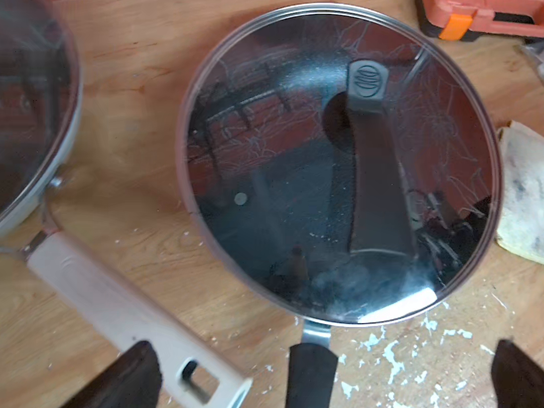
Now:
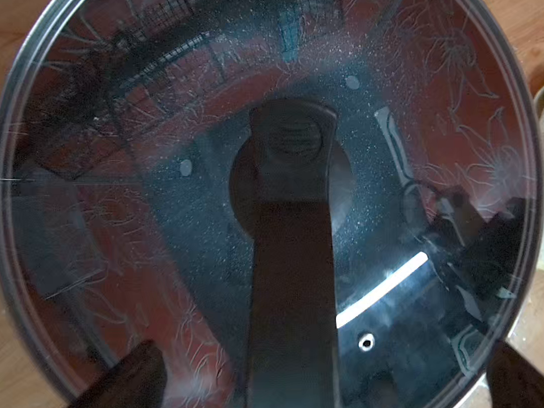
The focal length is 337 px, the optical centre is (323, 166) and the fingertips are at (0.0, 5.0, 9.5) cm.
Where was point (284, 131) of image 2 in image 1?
[361, 74]
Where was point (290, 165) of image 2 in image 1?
[363, 95]
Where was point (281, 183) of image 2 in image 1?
[360, 103]
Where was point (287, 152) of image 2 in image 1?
[362, 87]
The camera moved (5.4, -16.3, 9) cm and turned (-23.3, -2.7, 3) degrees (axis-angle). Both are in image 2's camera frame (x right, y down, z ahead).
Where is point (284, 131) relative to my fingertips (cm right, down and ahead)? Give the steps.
Match in image 1: (361, 74)
Lens distortion: small
With the camera's turn undone = (361, 74) rotated by (23.3, 2.7, -3) degrees = (378, -107)
Disparity in y = -107 - 131 = -238 px
Pixels from centre = -107 - 166 = -273 px
Depth = (focal length × move down - pixels from centre × move ahead) / disparity = (337 × (-16.3) - (-273) × 9) / (-238) = (-5493.1 - (-2457)) / (-238) = -3036.1 / (-238) = 12.8 cm
Right of the camera = (x - centre x) × depth / focal length = (284 - 323) × 12.8 / 337 = -1.5 cm
Down from the camera = (y - centre y) × depth / focal length = (131 - 166) × 12.8 / 337 = -1.3 cm
From the fingertips = (right, down, depth) - fingertips = (-1.5, -1.3, 12.8) - (0.0, 5.0, 9.5) = (-1.5, -6.3, 3.3) cm
Between the fingers? no
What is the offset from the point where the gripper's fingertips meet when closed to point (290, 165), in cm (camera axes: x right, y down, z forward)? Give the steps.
Match in image 1: (363, 95)
Lens distortion: small
With the camera's turn undone = (363, 95) rotated by (23.3, 2.7, -3) degrees = (380, -76)
Disparity in y = -76 - 165 = -241 px
Pixels from centre = -76 - 166 = -242 px
Depth = (focal length × move down - pixels from centre × move ahead) / disparity = (337 × (-16.3) - (-242) × 9) / (-241) = (-5493.1 - (-2178)) / (-241) = -3315.1 / (-241) = 13.8 cm
Right of the camera = (x - centre x) × depth / focal length = (290 - 323) × 13.8 / 337 = -1.4 cm
Down from the camera = (y - centre y) × depth / focal length = (165 - 166) × 13.8 / 337 = 0.0 cm
From the fingertips = (right, down, depth) - fingertips = (-1.4, 0.0, 13.8) - (0.0, 5.0, 9.5) = (-1.4, -5.0, 4.3) cm
Between the fingers? no
